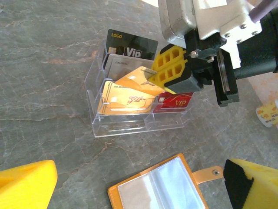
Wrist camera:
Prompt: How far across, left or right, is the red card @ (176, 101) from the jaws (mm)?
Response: 69 to the right

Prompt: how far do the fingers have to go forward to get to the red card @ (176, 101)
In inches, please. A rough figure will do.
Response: 9

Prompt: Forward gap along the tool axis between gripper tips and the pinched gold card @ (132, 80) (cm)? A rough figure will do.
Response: 15

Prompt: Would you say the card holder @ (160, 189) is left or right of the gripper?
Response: right

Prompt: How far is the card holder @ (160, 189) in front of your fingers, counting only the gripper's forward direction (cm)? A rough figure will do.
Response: 11

